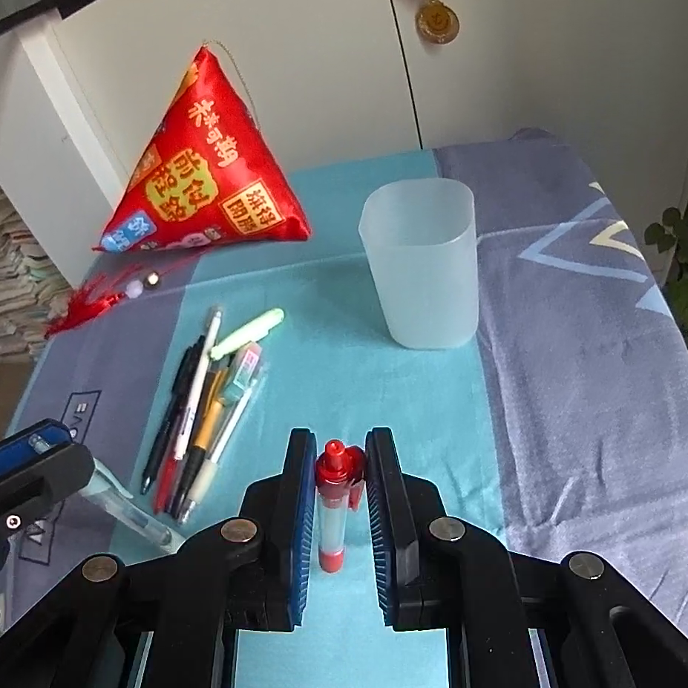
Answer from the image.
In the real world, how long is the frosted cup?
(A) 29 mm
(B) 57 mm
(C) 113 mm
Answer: C
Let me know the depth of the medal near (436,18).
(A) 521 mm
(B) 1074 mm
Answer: A
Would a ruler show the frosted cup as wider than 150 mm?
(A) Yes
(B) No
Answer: B
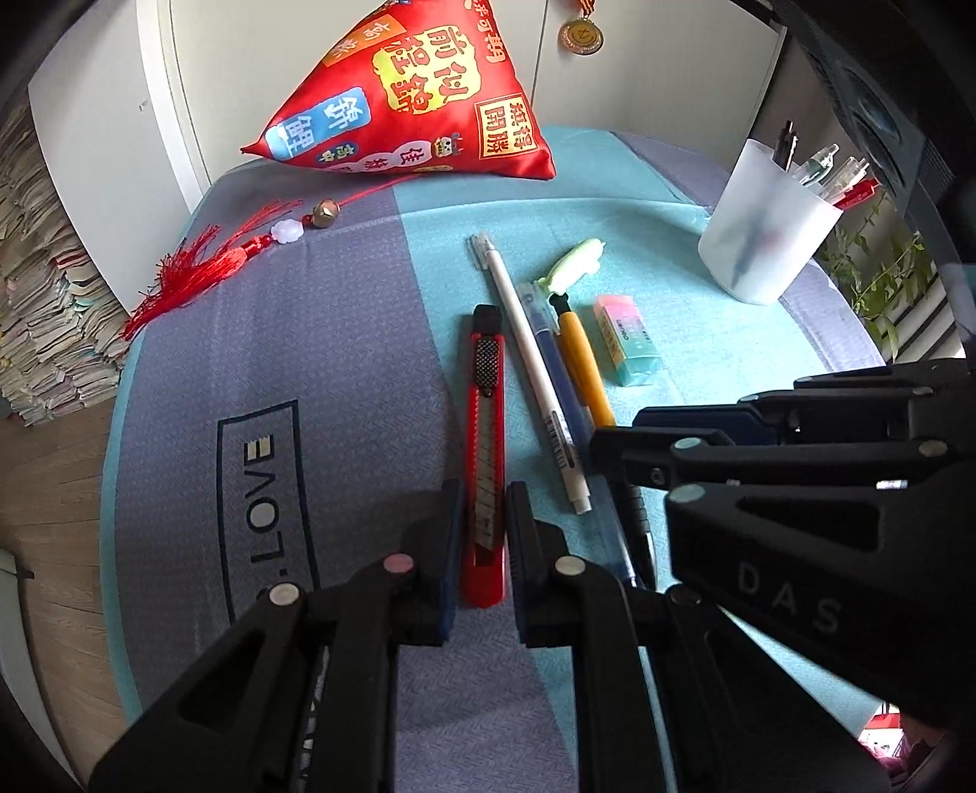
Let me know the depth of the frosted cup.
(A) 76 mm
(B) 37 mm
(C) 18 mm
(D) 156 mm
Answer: D
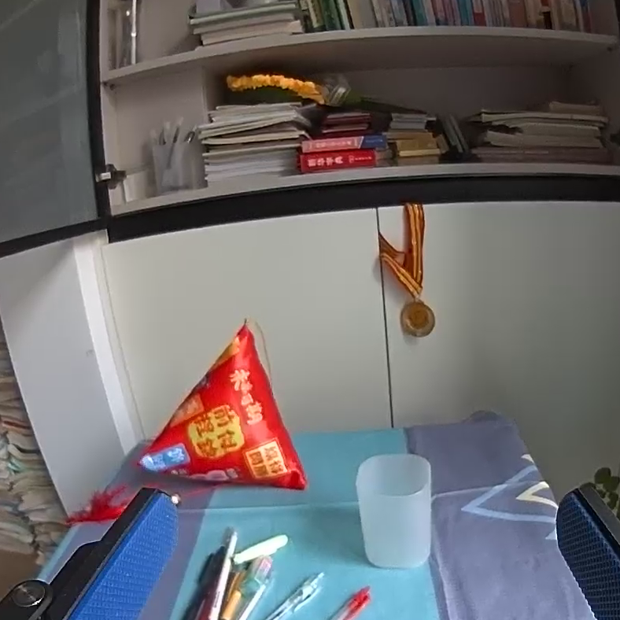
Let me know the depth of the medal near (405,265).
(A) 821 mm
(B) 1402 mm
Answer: A
